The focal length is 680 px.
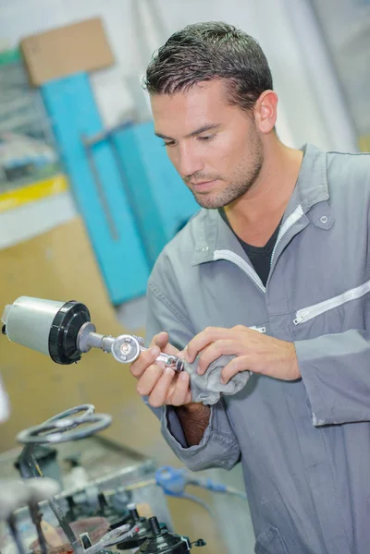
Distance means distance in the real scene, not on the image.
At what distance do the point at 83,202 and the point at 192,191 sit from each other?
5.75ft

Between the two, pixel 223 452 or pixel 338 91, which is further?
pixel 338 91

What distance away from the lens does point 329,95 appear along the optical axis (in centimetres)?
289

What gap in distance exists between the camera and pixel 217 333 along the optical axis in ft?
3.42

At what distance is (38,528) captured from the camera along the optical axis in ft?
2.63

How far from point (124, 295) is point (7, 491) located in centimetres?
223

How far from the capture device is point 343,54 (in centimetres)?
273

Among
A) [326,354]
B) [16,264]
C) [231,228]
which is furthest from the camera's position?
[16,264]

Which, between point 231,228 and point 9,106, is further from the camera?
point 9,106

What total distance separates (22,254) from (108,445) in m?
0.99

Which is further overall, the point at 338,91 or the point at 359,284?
the point at 338,91

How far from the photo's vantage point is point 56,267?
2545 millimetres

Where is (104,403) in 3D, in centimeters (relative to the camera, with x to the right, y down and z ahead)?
(-32, 49, 264)

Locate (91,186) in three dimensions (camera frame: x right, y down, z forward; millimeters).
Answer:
(-408, -396, 2936)

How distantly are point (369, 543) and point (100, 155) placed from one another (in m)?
2.14

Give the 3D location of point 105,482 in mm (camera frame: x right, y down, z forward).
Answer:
(-176, 458, 1504)

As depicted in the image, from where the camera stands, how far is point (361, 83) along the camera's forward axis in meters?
2.73

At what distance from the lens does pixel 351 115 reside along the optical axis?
2.86 meters

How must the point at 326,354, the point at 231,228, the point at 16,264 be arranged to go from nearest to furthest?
the point at 326,354 < the point at 231,228 < the point at 16,264

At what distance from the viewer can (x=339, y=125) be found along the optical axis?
2904 mm

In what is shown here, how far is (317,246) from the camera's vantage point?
3.99 feet

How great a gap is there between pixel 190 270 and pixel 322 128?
1799mm

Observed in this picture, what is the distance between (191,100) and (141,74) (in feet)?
6.08
